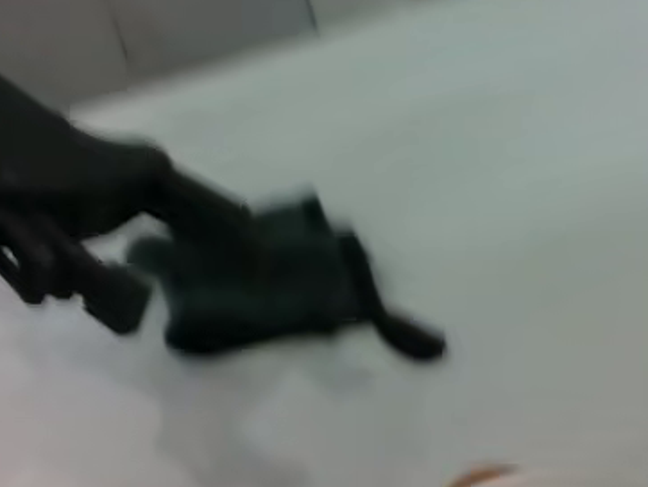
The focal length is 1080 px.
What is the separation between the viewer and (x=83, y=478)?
1.406ft

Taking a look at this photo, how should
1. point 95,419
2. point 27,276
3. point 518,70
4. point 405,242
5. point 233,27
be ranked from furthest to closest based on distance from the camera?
point 233,27 → point 518,70 → point 405,242 → point 95,419 → point 27,276

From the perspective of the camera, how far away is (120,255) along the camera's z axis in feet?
1.876

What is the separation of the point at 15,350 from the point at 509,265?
230 millimetres

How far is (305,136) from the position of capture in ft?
2.106

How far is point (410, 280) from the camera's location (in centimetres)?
49.0

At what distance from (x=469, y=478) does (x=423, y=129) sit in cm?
28.2

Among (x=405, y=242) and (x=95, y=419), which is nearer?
(x=95, y=419)

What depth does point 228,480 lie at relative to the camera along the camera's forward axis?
40.7 centimetres

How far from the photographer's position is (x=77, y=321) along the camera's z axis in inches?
20.64

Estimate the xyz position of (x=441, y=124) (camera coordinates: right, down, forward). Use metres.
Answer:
(0.067, -0.069, 0.619)

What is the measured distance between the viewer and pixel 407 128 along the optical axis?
623 mm

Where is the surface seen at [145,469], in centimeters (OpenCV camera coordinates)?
(-6.7, 8.6, 42.4)

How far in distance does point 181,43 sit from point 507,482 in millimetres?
1707

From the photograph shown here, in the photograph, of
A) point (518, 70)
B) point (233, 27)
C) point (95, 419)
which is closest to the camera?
point (95, 419)

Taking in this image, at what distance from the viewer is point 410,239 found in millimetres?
520

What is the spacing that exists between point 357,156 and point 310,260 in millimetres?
133

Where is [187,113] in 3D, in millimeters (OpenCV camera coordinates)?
(-87, -83, 707)

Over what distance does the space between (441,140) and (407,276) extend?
133 millimetres

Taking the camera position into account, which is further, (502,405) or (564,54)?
(564,54)

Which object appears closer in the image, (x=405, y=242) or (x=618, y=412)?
(x=618, y=412)

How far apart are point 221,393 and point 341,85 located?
0.297 meters

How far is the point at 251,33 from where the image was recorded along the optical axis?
1939 mm
